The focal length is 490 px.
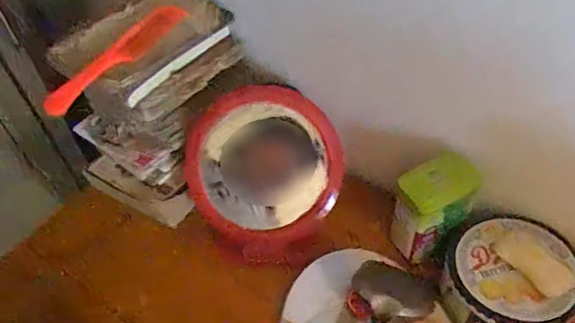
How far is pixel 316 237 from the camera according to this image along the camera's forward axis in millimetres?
636

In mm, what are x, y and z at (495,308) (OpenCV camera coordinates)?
(226, 162, 516)

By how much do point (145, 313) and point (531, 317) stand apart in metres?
0.462

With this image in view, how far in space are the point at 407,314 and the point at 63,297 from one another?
452 millimetres

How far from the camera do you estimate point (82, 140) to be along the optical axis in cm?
69.8

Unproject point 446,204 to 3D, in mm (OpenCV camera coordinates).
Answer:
(182, 51, 556)

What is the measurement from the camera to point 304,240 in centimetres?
63.8

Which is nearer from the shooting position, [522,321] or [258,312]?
[522,321]

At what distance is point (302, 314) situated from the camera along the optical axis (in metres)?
0.574

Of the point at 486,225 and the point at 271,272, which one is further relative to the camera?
the point at 271,272

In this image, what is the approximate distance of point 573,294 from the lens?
509 millimetres

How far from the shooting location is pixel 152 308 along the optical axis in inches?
24.48

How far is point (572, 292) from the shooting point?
0.512m

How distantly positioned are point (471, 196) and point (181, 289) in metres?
0.384

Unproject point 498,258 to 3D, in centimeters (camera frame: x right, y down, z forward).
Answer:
(24.4, 11.4, 55.5)

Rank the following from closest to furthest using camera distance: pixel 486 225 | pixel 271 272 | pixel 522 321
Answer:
pixel 522 321
pixel 486 225
pixel 271 272

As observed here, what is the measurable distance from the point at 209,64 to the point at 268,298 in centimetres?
31.3

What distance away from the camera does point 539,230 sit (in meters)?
0.554

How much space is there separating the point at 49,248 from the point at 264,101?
372mm

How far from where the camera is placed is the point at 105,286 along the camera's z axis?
0.639m

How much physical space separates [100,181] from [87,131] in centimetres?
7.9

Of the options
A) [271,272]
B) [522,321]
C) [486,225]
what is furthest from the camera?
[271,272]
